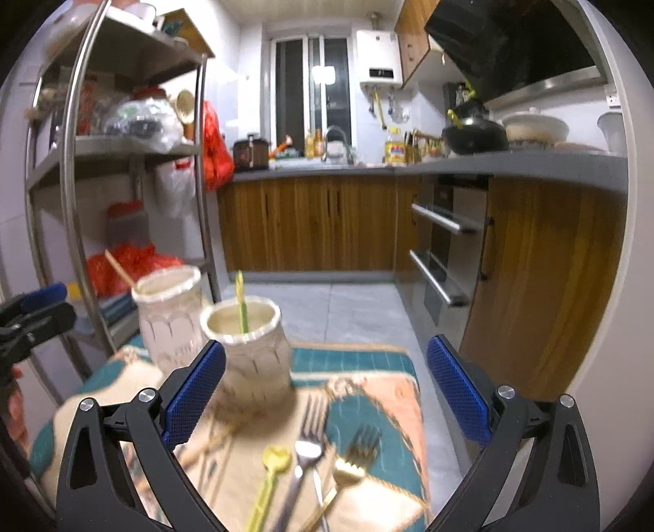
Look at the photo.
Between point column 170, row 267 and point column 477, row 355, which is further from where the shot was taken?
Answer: Point column 170, row 267.
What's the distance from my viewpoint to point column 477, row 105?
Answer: 1071 mm.
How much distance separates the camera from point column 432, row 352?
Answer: 102 mm.
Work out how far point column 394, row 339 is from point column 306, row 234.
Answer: 866 mm.
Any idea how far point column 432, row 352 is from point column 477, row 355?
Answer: 560 mm.
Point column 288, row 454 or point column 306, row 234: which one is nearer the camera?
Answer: Point column 288, row 454.
